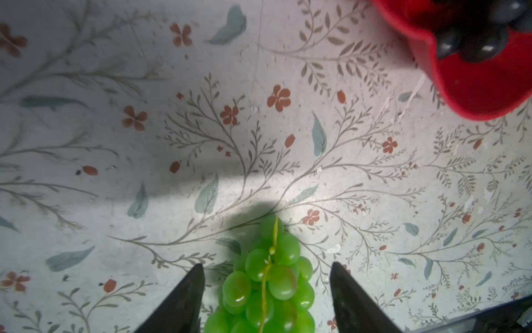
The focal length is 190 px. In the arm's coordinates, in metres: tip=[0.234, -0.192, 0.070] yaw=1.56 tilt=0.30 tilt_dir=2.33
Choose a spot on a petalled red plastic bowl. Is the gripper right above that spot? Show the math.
Petalled red plastic bowl: at (485, 89)
Spot straight below the gripper: (248, 215)
Offset right in the picture ≈ 0.146 m
Offset up in the picture ≈ 0.087 m
Picture right, in the arm's axes = (cos(yaw), sin(yaw)) = (cos(1.56), sin(1.56)) = (0.011, 1.000)
Picture up, in the arm's axes = (-sin(yaw), cos(yaw)) = (-1.000, 0.011)
Move = offset right × picture right + offset up × picture up = 0.146 × (0.011, 1.000) + 0.087 × (-1.000, 0.011) = (-0.085, 0.147) m
Goal = tip + move = (0.234, -0.192) + (-0.085, 0.147) = (0.149, -0.045) m
Distance to move = √((-0.085)² + 0.147²) = 0.170 m
Lined up (within 0.02 m)? 0.170 ≥ 0.02, so no
